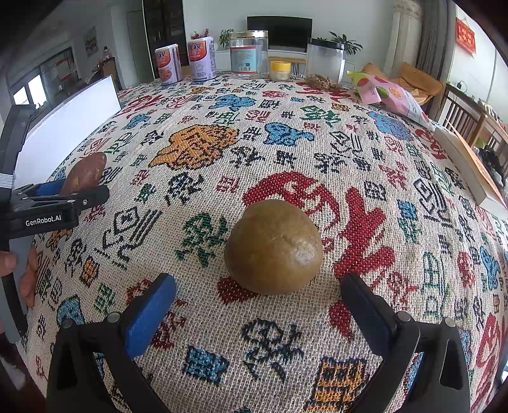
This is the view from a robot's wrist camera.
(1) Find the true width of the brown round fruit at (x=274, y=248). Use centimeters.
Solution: 4.6
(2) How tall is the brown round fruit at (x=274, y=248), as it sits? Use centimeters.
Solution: 4.2
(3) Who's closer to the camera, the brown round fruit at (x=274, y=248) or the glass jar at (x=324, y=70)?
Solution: brown round fruit
